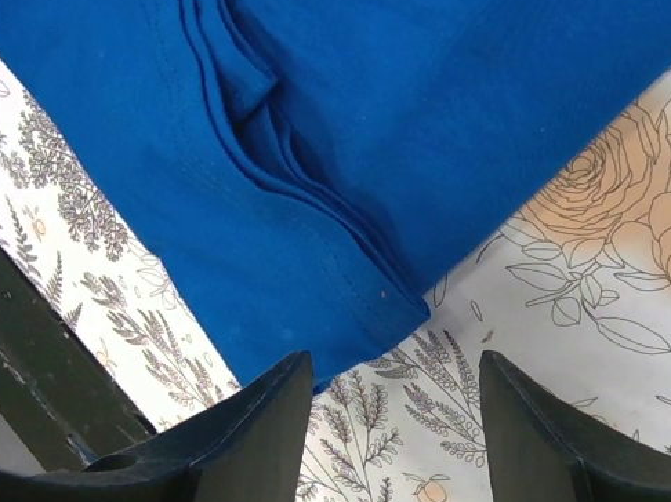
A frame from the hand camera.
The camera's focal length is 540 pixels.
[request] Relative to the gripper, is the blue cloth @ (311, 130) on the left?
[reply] Yes
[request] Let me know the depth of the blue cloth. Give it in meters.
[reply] About 0.168 m
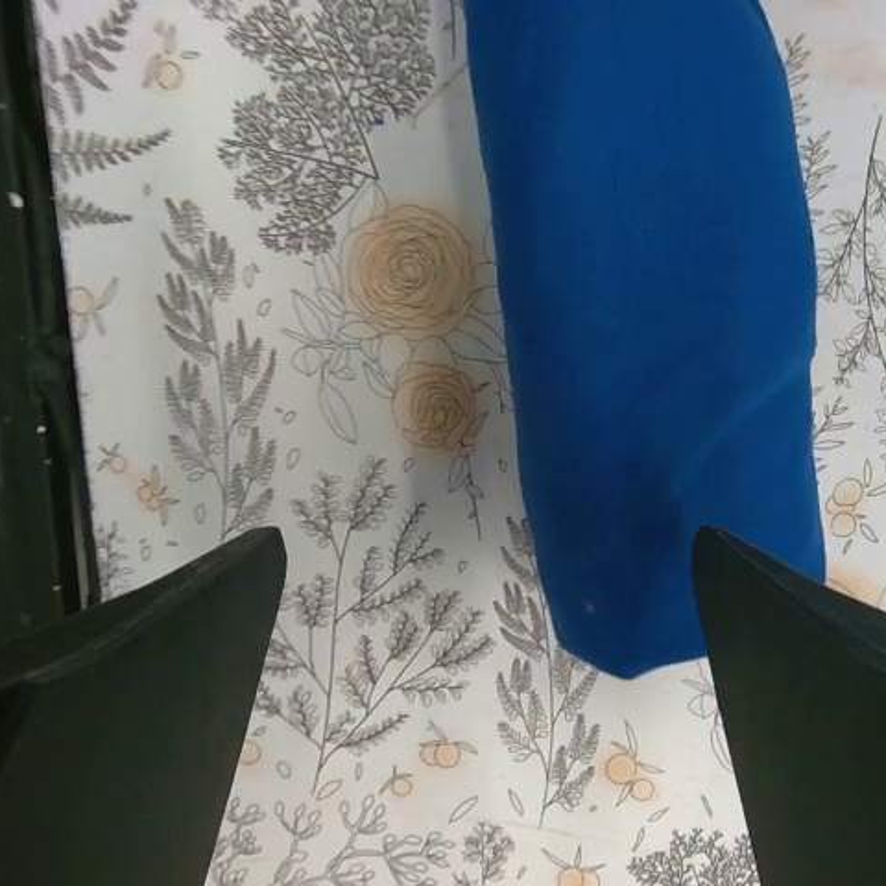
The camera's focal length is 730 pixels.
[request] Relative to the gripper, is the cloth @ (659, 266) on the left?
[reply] No
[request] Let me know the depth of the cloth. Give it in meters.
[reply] About 0.159 m
